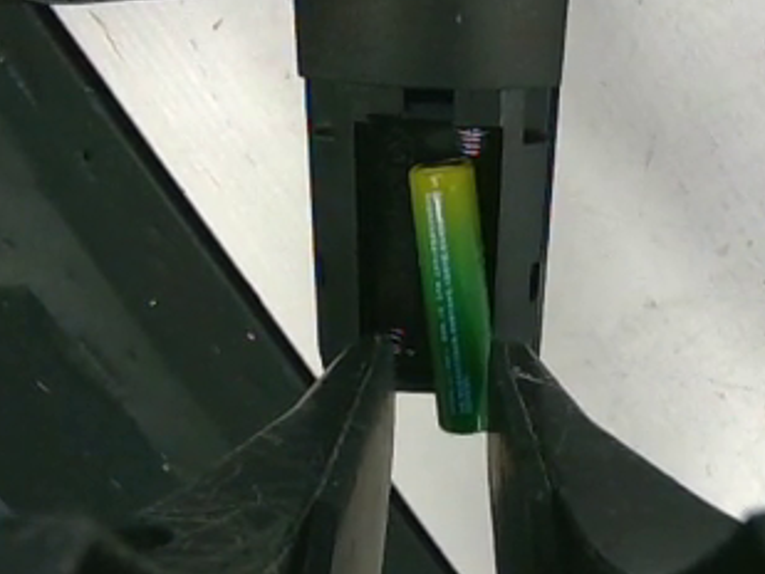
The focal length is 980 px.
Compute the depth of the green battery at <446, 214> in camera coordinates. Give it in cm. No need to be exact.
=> The depth is 15 cm.
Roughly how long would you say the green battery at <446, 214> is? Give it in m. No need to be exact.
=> It comes to about 0.04 m.
